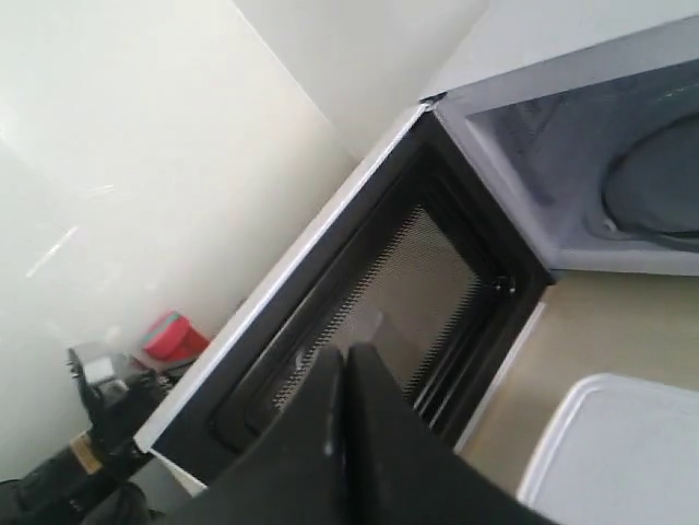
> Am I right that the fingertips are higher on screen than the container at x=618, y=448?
Yes.
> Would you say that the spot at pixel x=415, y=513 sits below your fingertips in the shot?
Yes.
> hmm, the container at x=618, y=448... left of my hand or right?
Right, no doubt.
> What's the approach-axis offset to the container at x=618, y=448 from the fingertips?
18.8 cm.
